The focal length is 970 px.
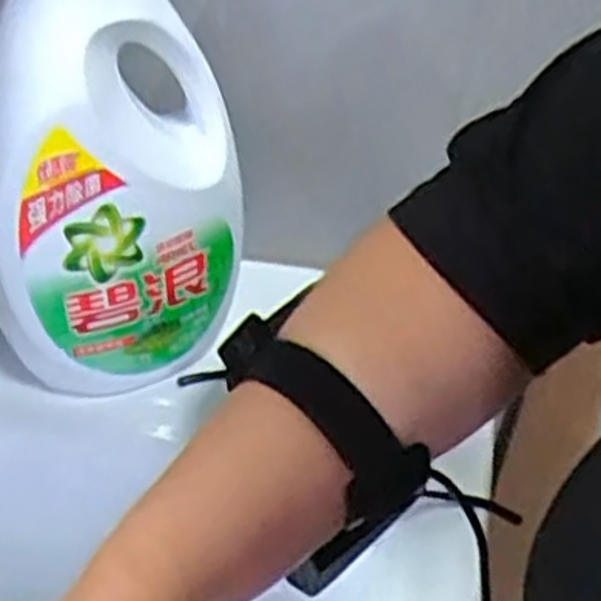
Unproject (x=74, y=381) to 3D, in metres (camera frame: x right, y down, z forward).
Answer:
(-0.155, 0.056, 0.653)

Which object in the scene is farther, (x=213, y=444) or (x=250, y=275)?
(x=250, y=275)

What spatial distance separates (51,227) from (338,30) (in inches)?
11.53

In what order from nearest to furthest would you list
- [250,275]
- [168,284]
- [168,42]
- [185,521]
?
[185,521], [168,42], [168,284], [250,275]

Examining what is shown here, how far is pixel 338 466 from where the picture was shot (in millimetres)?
337

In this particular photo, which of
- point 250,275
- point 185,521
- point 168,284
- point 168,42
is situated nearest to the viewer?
point 185,521

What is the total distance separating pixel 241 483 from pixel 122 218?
0.913 feet

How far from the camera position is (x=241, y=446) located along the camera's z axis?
33.3cm

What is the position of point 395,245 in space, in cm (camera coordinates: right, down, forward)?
(3.4, -1.9, 35.9)

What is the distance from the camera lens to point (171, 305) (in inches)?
24.63

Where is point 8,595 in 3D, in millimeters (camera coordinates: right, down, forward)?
(-203, 205, 640)

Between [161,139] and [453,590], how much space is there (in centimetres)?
30.9

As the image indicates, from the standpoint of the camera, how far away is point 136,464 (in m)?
0.655

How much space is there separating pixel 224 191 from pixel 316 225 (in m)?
0.186

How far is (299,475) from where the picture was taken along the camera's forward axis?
33.1 cm

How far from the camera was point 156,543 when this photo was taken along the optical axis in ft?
1.029

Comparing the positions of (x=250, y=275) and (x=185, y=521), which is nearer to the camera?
(x=185, y=521)

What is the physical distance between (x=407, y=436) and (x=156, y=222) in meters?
0.275

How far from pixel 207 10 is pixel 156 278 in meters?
0.181

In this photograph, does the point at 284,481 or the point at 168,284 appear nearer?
the point at 284,481

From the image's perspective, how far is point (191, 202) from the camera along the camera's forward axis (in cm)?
59.1

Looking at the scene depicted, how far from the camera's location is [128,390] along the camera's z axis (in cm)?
65.3

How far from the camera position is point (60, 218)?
1.802ft
